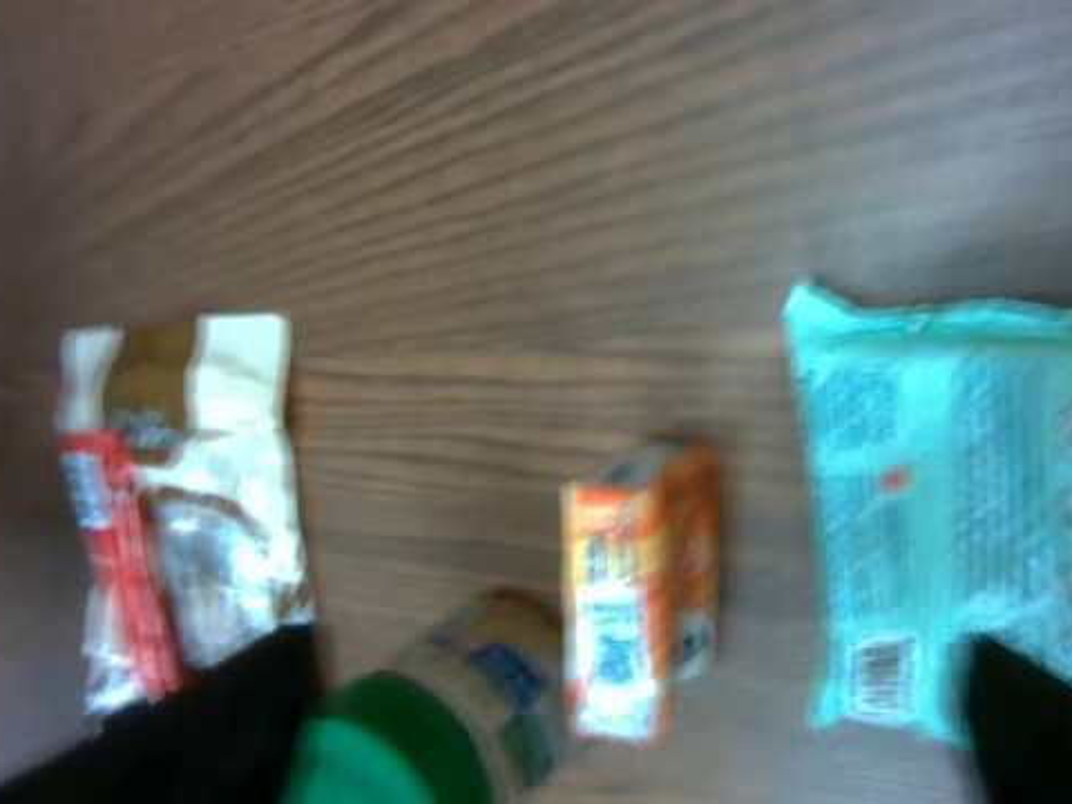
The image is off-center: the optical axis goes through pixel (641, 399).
From the gripper camera's point of view, where exactly is the green lid? Please answer with x, y, z in cm using the axes x right, y up, z backward. -> -6.8, -9.4, -19.3
Suppose the camera sits at the origin with axes x right, y up, z backward. Where, in cm, is the barcode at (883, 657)? -> 6.4, -6.8, -19.1
What would the coordinates of the orange packet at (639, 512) be in the camera's reference frame (x right, y up, z backward), in cm? -> -0.1, -2.9, -18.2
